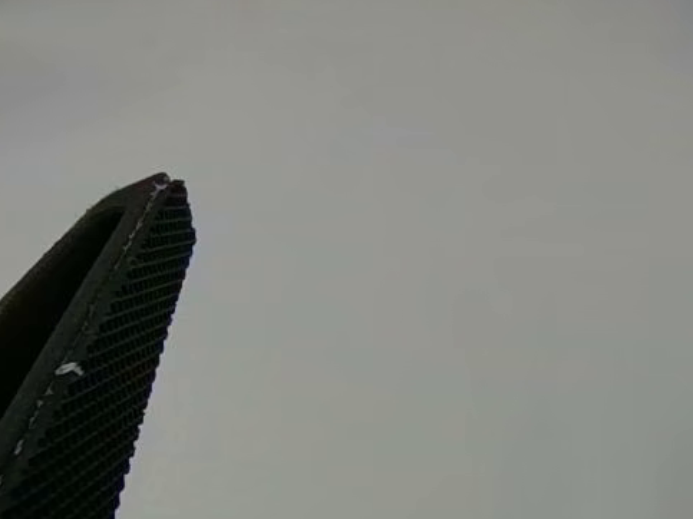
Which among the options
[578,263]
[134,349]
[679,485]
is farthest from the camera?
[578,263]

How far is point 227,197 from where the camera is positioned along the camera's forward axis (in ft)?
1.213

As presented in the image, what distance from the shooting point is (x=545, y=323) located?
0.972ft

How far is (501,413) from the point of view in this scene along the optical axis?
0.888ft

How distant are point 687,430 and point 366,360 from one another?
99mm

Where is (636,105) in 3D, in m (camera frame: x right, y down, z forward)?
(0.125, -0.066, 0.388)

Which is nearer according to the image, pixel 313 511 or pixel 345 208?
pixel 313 511

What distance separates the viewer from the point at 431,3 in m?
0.482

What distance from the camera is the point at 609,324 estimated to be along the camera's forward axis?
292 mm

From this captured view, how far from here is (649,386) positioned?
0.271 meters

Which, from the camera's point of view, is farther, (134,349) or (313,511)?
(313,511)

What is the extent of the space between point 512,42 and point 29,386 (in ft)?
1.268

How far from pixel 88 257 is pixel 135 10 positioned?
0.428 m

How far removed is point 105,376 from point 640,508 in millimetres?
183

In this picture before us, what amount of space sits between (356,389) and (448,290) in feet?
0.168

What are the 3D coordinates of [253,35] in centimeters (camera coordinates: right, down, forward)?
(-4.5, -11.2, 47.5)

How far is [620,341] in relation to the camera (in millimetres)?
286

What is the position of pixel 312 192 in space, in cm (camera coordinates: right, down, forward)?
(-1.2, -2.6, 36.5)

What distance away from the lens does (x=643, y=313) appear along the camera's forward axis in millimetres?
294

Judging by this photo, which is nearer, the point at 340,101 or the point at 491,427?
the point at 491,427

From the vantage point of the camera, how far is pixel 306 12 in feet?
1.596

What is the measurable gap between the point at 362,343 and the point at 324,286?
31 mm

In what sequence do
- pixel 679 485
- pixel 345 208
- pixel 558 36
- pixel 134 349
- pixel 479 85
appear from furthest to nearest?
pixel 558 36, pixel 479 85, pixel 345 208, pixel 679 485, pixel 134 349
